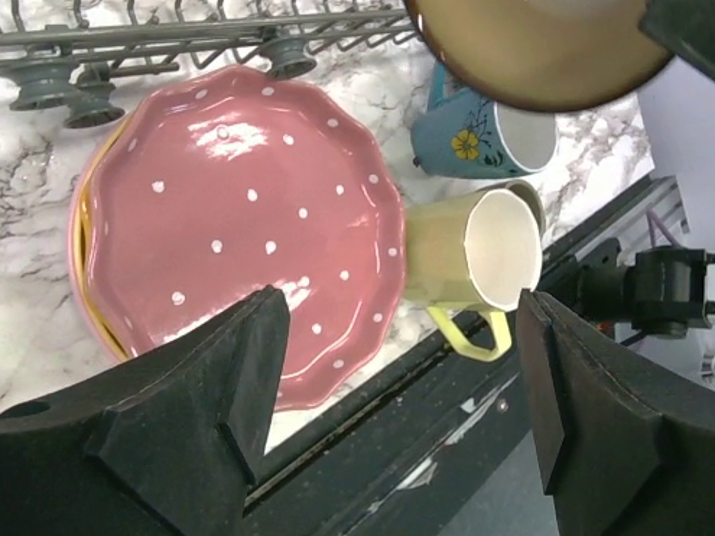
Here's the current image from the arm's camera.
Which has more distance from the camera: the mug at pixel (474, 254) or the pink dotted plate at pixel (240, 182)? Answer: mug
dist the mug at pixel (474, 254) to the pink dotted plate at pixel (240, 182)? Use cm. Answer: 15.9
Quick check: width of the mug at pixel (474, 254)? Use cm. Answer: 9.4
